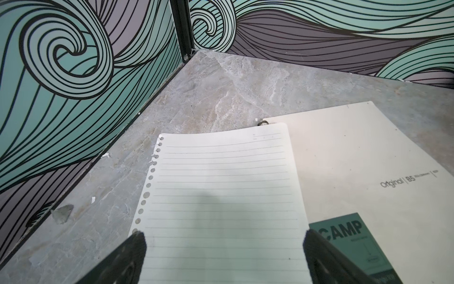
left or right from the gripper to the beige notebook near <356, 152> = Right.
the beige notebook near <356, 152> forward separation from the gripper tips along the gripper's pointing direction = 0.118 m.
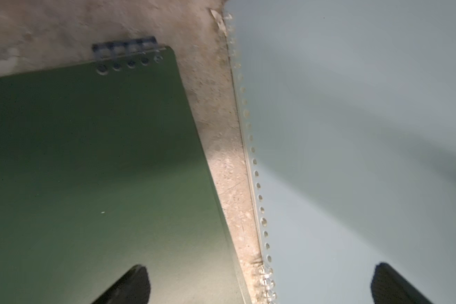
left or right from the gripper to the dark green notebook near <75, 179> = Left.
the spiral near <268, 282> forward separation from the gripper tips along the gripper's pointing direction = 0.067 m.
